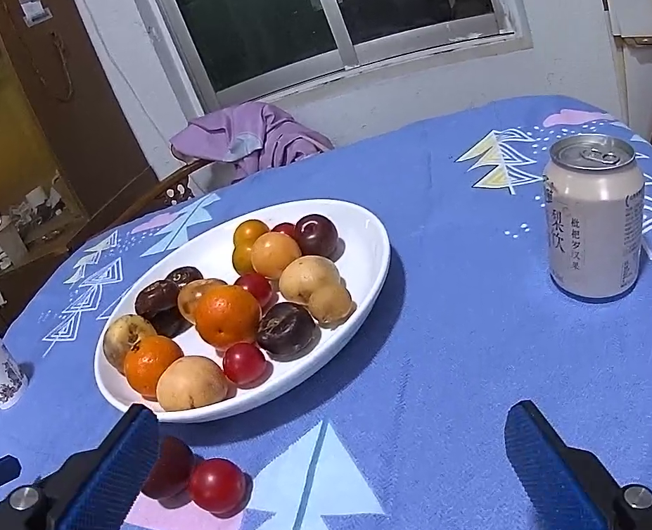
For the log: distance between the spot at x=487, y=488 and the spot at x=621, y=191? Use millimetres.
Between the spot at x=487, y=488 and the spot at x=621, y=191, the distance is 169mm.

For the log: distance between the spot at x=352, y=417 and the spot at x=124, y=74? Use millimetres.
Between the spot at x=352, y=417 and the spot at x=124, y=74, the distance is 1527mm.

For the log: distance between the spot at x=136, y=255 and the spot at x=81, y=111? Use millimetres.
Between the spot at x=136, y=255 and the spot at x=81, y=111, the distance is 964mm.

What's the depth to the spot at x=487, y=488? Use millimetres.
From the viewpoint of this photo, the spot at x=487, y=488 is 172mm away.

